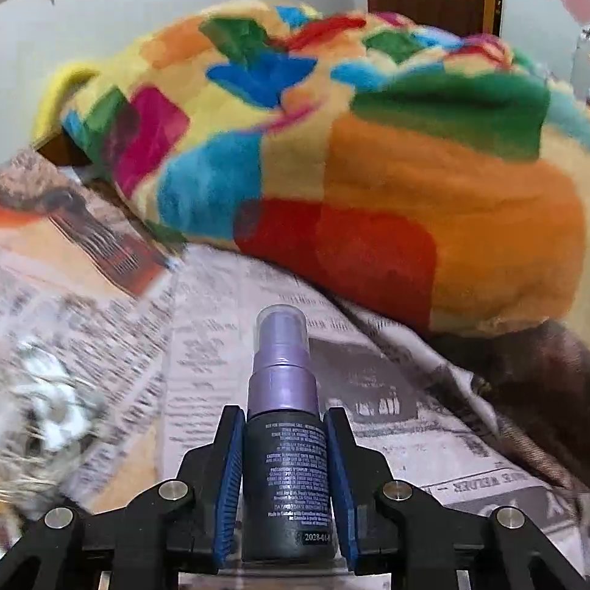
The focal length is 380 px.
<question>Could you tell me whether the dark spray bottle would fit into a gap 1 cm wide? (Y/N)</question>
<answer>N</answer>
<question>what depth is the dark spray bottle at
Answer in cm. Round it.</question>
<answer>Around 10 cm.</answer>
